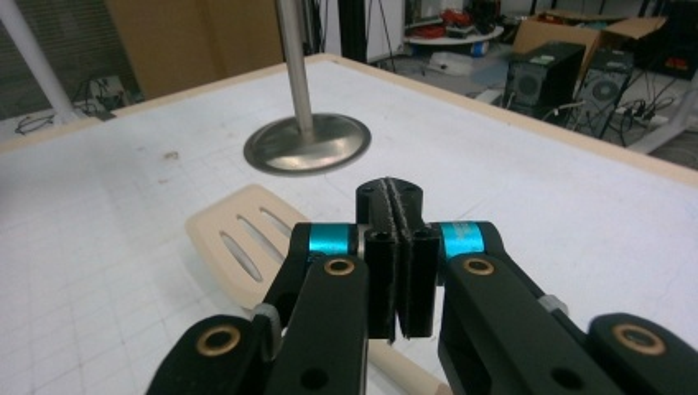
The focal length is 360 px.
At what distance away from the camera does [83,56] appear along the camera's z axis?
2.156 meters

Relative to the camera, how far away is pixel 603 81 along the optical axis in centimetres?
139.7

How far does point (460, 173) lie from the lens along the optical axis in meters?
0.350

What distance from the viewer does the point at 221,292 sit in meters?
0.251

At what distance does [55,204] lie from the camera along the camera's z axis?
354 millimetres

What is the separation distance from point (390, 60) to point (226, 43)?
123.3 centimetres

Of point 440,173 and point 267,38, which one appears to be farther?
point 267,38

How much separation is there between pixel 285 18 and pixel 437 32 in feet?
8.984

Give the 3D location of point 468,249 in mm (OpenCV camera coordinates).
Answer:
(25, 11, 74)

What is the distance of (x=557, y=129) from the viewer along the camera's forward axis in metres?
0.411

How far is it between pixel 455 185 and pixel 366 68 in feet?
1.268

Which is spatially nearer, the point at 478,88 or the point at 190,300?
the point at 190,300

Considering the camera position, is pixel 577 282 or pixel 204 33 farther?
pixel 204 33

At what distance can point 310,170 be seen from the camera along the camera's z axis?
0.366 metres

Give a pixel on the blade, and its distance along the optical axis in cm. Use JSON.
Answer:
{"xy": [239, 239], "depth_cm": 24.4}

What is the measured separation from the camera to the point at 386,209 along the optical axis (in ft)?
0.265

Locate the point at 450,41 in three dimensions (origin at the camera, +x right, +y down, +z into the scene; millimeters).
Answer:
(748, -1144, 2630)

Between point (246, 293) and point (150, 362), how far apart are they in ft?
0.224
